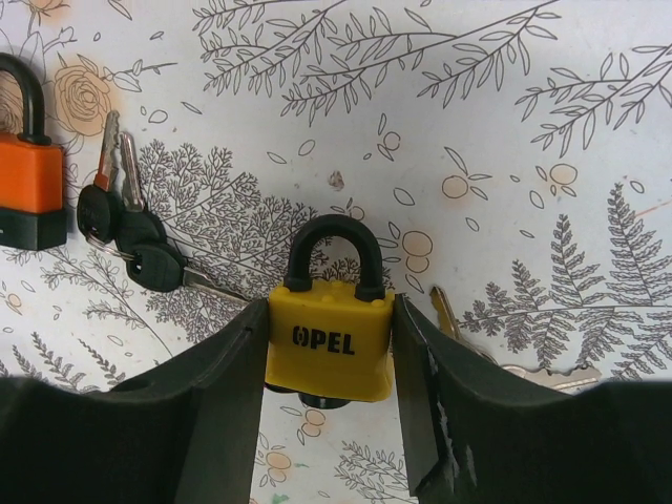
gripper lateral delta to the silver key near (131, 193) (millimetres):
82 to the left
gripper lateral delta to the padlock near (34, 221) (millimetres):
118 to the left
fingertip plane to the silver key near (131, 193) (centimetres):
4.5
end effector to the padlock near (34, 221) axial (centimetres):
3.3
